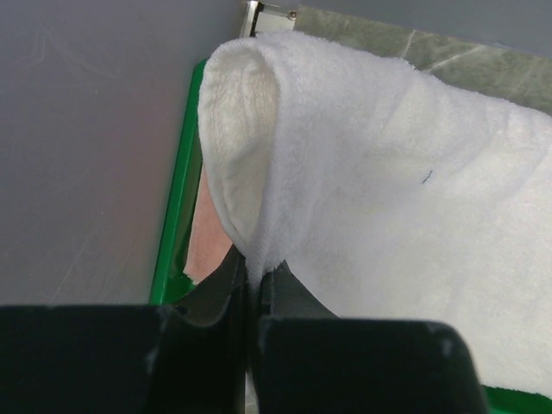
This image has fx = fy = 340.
Which is closer: the point at x=59, y=176, the point at x=544, y=251? Answer in a sentence.
The point at x=59, y=176 is in front.
How far away from the viewer does the point at x=533, y=206 sit? Answer in a sentence.
It's about 24.1 centimetres away.
How far from the camera would you say the point at x=474, y=249 is? Tell me briefly.
Around 24.3 centimetres.
